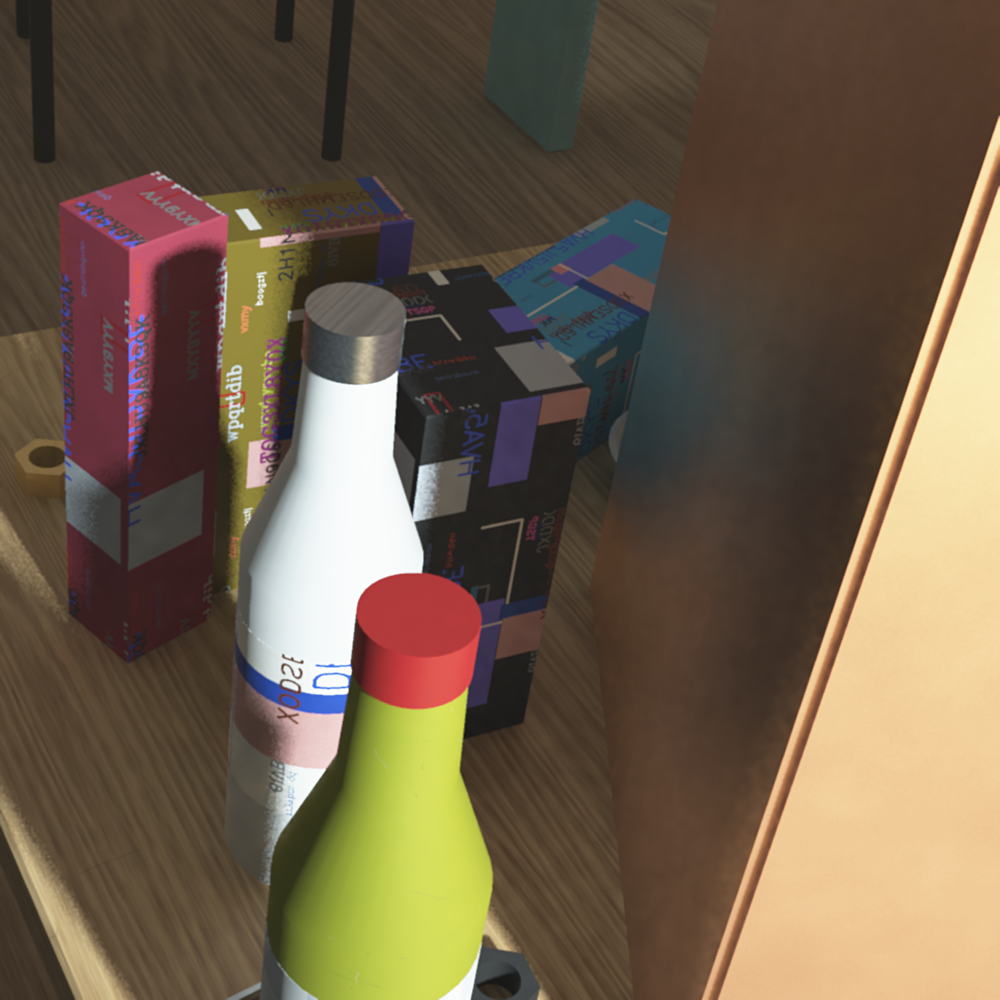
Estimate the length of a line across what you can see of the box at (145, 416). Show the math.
Actual size ≈ 5.8 cm
Edge pixels: (64, 419), (218, 415)
Size in the image = √((218 − 64)² + (419 − 415)²) = 154 px
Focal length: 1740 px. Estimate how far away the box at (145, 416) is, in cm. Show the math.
Depth = focal length × actual size / size in the image = 1740 × 5.8 / 154 = 65.5 cm
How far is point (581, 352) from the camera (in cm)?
81.2
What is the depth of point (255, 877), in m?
0.63
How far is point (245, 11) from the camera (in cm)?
272.1
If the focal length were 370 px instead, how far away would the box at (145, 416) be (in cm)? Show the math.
Depth = focal length × actual size / size in the image = 370 × 5.8 / 154 = 13.9 cm
